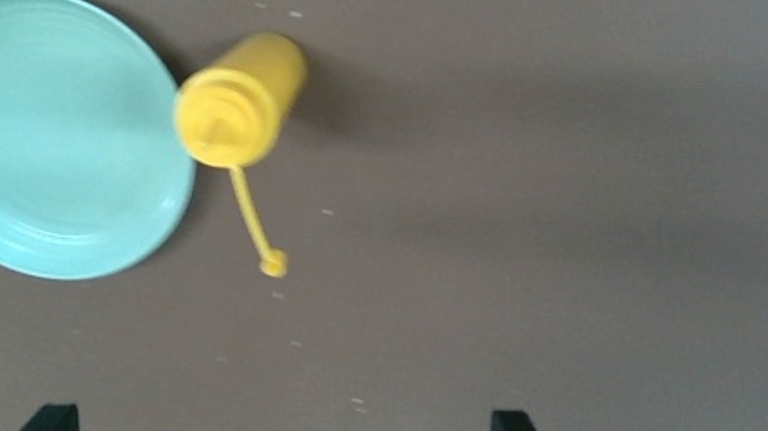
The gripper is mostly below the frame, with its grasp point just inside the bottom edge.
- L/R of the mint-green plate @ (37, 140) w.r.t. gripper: left
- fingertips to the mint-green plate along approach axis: 322mm
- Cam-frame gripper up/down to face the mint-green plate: up
